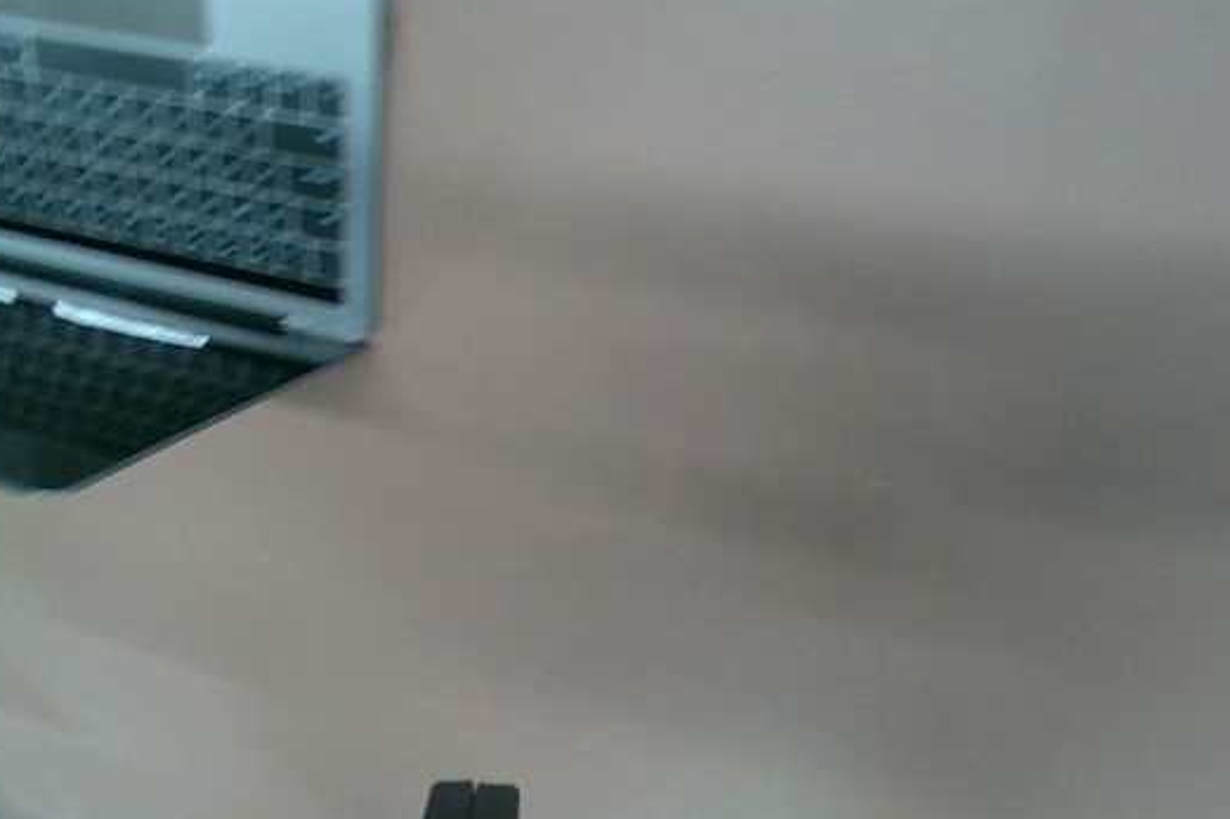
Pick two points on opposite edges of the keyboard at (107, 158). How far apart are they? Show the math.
Real size: about 9.9 cm
Opposite edges: (94, 245), (125, 52)
Apparent size = sqrt((125 - 94)^2 + (245 - 52)^2) = 195 px
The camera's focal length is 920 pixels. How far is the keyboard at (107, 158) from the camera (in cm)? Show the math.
Distance from the camera = focal length * real size / apparent size = 920 * 9.9 / 195 = 46.7 cm
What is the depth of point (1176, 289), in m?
0.34
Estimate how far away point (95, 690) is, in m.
0.67
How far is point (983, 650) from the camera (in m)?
0.43
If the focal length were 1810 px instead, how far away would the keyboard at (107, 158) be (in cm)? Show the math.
Distance from the camera = focal length * real size / apparent size = 1810 * 9.9 / 195 = 91.9 cm
